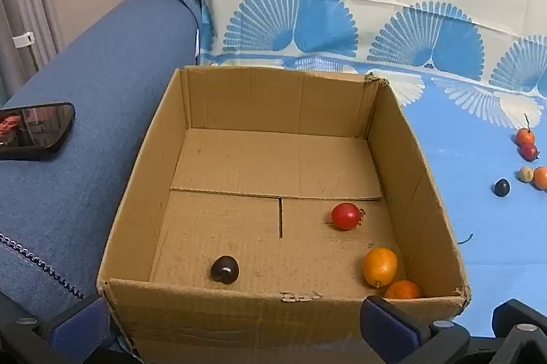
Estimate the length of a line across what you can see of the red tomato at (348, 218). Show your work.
True size ≈ 3.5 cm
Opposite edges: (331, 211), (361, 223)
Size in the image = √((361 − 331)² + (223 − 211)²) = 32 px
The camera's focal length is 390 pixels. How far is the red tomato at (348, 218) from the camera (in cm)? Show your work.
Depth = focal length × true size ÷ size in the image = 390 × 3.5 ÷ 32 = 42.7 cm
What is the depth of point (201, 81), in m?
0.496
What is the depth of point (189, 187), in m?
0.464
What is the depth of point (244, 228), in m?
0.426
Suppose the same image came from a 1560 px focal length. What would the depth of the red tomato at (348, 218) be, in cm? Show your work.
Depth = focal length × true size ÷ size in the image = 1560 × 3.5 ÷ 32 = 170.6 cm
